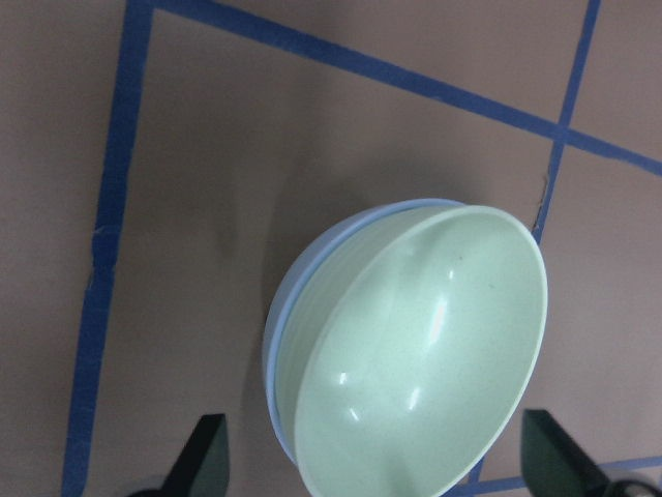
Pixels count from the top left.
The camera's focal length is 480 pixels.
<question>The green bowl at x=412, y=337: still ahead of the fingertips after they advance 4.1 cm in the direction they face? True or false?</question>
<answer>true</answer>
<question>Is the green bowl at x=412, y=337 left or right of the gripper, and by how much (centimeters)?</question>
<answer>2.9 cm right</answer>
